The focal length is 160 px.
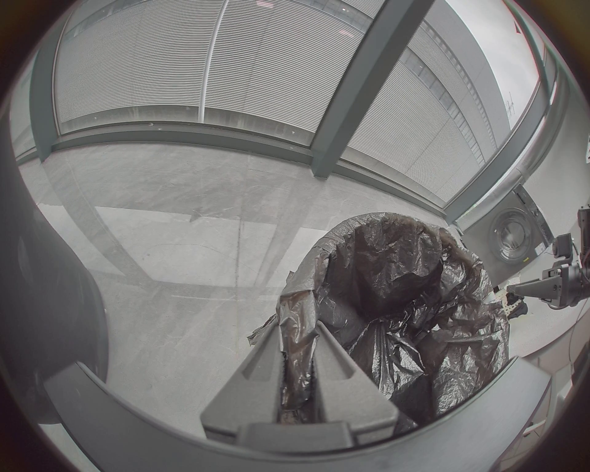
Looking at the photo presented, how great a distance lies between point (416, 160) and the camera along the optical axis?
757 millimetres

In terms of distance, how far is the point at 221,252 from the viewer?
312mm

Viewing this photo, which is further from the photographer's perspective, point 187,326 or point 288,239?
point 288,239

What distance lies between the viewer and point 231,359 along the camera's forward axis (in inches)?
8.18

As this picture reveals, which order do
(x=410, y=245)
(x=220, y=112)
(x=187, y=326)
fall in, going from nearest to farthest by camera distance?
1. (x=410, y=245)
2. (x=187, y=326)
3. (x=220, y=112)

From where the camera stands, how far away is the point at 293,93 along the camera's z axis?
1.549ft

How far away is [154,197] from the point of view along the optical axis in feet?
1.037

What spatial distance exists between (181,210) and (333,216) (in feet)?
1.455

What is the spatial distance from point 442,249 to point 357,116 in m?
0.523

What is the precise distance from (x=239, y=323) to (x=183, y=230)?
226 mm

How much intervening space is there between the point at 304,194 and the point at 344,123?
0.932 ft

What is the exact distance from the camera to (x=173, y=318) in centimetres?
20.8

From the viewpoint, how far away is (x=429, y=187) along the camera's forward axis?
0.954 metres

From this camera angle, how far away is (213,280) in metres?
0.274

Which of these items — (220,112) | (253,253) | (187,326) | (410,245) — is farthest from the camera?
(220,112)

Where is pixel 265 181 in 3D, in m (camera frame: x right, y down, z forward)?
(-0.100, -0.181, 0.503)

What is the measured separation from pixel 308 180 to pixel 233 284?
46.9 cm

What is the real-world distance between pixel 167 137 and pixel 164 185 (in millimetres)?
293

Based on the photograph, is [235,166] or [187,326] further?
[235,166]

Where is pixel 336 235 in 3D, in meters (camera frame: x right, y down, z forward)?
(0.028, 0.000, 0.107)

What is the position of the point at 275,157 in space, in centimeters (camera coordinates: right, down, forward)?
(-8.5, -32.9, 62.0)

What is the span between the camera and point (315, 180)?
618mm
